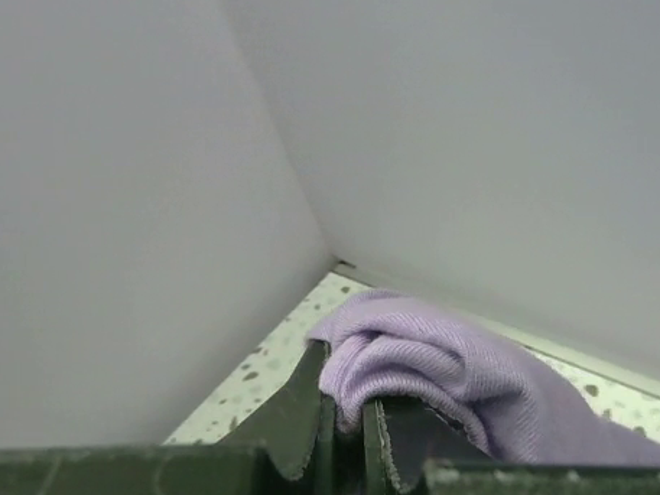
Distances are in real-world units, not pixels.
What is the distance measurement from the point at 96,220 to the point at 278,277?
13.58 inches

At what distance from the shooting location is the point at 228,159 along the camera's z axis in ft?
2.94

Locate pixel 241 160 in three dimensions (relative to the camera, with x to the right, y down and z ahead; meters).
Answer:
(-0.138, -0.136, 0.911)

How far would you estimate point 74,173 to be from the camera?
736 mm

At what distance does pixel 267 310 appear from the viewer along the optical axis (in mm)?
1021

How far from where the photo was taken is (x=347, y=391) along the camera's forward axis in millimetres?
98

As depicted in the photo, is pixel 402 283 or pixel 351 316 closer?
pixel 351 316

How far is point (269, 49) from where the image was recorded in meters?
0.81

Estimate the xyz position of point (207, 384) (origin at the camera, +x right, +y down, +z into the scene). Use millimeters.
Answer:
(-205, 230, 951)

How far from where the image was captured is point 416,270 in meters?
0.93

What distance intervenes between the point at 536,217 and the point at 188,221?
50.1 centimetres

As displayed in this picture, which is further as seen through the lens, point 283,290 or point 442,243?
point 283,290

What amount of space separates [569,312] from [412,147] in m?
0.30

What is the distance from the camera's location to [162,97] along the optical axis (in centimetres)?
79.3

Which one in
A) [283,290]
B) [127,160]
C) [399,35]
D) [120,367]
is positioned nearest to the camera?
[399,35]

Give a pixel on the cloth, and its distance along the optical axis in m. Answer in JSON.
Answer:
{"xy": [461, 362], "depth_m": 0.103}

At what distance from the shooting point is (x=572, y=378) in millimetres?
728

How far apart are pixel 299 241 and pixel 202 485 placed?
3.311 feet
